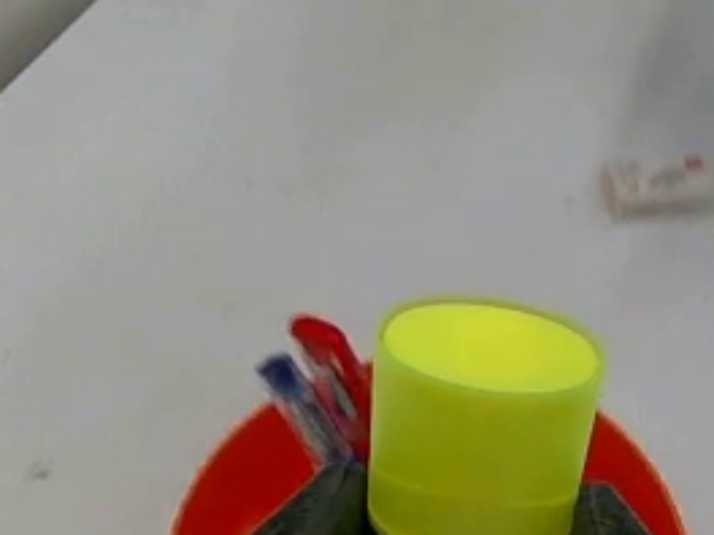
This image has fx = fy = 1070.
distance camera the spot at (574, 309)
Reply in plain English.
Answer: Looking through the camera, the spot at (574, 309) is about 0.488 m away.
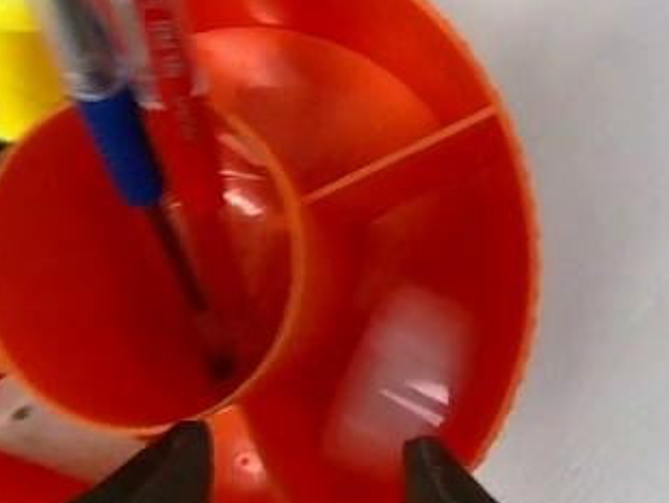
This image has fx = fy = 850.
distance camera the spot at (96, 441)
Reply in plain English.
Answer: Looking through the camera, the spot at (96, 441) is about 0.211 m away.
